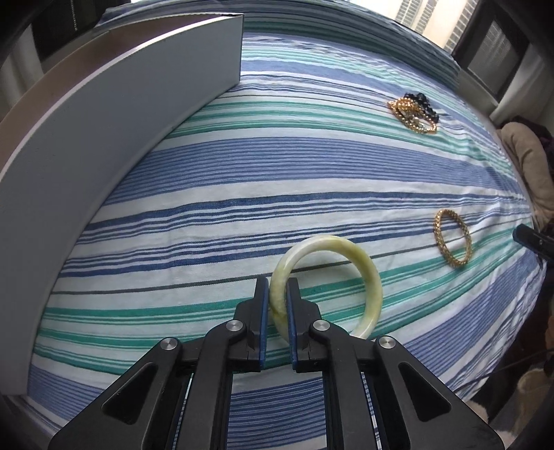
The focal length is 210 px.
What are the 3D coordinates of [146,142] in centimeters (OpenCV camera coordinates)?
(-11.8, -7.9, 15.9)

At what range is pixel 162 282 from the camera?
0.128 meters

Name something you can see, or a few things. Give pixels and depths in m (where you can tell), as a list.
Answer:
- jade bangle (325, 287)
- grey box (114, 138): 0.121 m

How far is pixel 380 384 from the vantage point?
5.1cm

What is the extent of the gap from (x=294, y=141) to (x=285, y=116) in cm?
4.1

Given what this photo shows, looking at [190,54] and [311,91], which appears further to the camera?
[311,91]

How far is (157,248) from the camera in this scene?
0.448 ft

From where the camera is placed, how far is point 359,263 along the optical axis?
0.458ft

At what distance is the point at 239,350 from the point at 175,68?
0.679 feet

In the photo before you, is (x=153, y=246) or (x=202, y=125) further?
(x=202, y=125)

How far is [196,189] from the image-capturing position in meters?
0.159

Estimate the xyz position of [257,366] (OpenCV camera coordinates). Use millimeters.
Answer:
(-6, 49, 66)

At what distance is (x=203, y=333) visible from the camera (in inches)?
4.70

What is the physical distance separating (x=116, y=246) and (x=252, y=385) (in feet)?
0.457

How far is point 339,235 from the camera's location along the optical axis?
16.0cm

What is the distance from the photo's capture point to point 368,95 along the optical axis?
0.266 m

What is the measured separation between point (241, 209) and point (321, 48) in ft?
1.433

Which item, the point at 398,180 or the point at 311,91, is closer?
the point at 398,180
